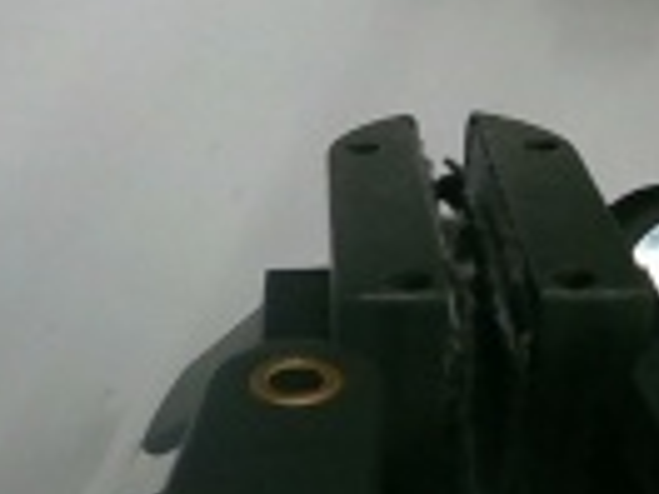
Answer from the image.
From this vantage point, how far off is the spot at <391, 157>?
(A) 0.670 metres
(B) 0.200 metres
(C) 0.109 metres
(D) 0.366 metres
(C)
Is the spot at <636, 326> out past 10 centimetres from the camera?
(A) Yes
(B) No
(B)
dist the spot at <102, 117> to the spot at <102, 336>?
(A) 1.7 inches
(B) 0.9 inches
(A)
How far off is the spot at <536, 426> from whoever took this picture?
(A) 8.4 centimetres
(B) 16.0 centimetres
(A)
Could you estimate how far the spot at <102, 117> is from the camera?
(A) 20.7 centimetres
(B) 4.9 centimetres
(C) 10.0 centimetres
(A)
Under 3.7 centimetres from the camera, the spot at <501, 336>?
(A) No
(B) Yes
(A)
